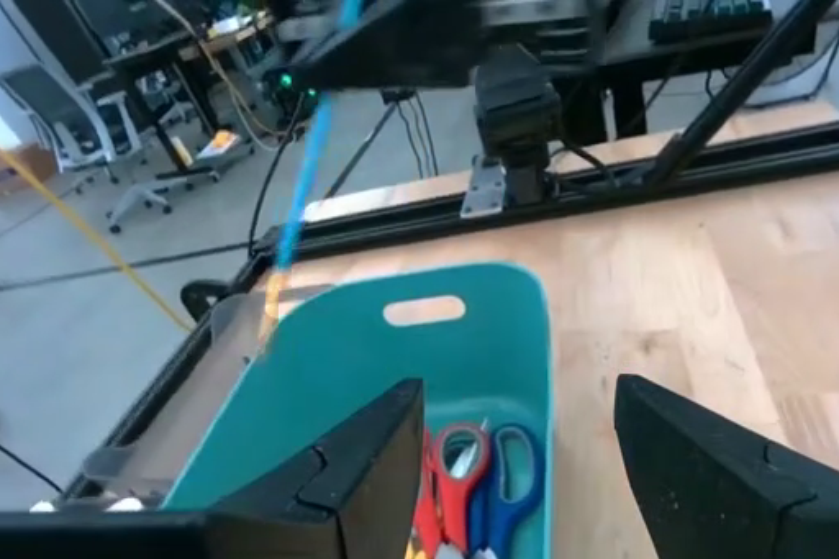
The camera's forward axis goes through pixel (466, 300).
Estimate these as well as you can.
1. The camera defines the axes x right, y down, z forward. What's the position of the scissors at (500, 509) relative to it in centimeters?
[2.1, 12.8, 32.4]
